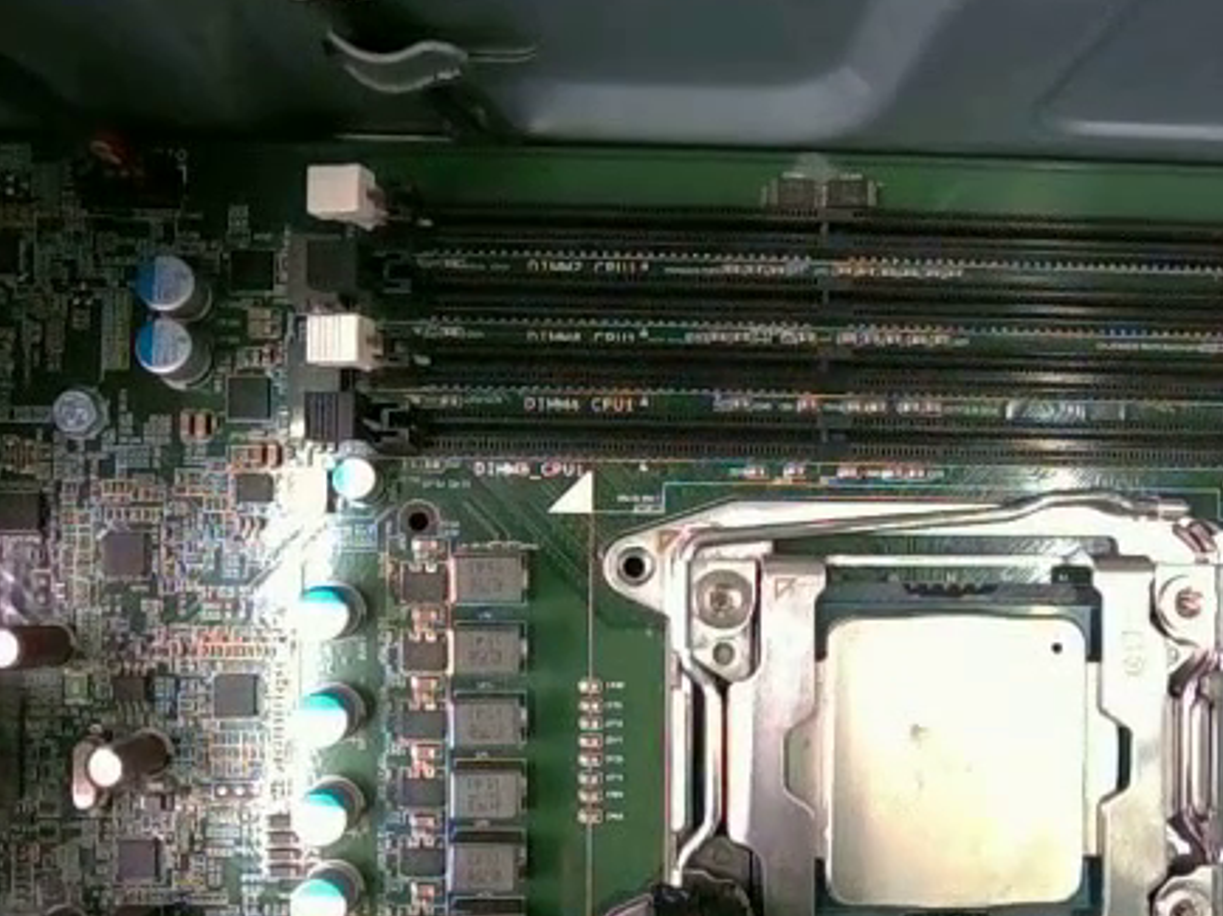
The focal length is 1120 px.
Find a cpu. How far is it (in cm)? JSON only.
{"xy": [953, 756], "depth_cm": 16.4}
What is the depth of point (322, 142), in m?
0.169
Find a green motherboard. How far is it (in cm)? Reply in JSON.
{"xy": [170, 717], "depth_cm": 16.7}
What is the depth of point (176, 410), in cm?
16.8
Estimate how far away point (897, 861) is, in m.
0.164
